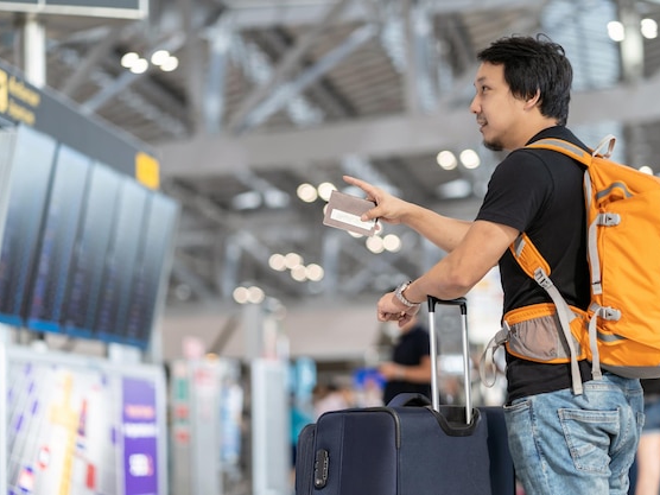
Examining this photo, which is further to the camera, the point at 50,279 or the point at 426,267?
the point at 426,267

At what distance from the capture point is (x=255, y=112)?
53.9 ft

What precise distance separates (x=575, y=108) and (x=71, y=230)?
8855 millimetres

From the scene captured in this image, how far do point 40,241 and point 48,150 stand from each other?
53 cm

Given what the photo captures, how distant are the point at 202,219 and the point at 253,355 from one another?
16240mm

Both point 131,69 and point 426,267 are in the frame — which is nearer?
point 131,69

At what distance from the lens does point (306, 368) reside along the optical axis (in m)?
30.5

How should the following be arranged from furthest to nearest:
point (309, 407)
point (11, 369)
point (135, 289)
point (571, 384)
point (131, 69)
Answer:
point (309, 407), point (131, 69), point (135, 289), point (11, 369), point (571, 384)

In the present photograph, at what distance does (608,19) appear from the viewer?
16810 mm

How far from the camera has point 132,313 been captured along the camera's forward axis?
27.3ft

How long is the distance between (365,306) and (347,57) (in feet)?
42.0

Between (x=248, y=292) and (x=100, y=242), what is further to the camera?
(x=248, y=292)

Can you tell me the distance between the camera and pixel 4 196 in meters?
5.94

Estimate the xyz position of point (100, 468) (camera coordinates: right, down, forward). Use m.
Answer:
(-1.33, 1.28, 6.69)

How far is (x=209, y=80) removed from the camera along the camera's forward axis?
16257 mm

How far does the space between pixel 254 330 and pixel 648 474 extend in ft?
29.5

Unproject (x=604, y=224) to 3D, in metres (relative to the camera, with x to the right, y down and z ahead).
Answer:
(0.66, -0.05, 2.75)

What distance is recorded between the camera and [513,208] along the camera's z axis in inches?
108

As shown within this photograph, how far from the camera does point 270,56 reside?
1862 cm

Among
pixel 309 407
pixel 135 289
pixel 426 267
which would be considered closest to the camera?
pixel 135 289

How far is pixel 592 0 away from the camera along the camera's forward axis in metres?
16.5

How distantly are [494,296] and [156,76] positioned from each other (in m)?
7.75

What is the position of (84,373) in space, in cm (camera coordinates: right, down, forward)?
(-140, 72, 659)
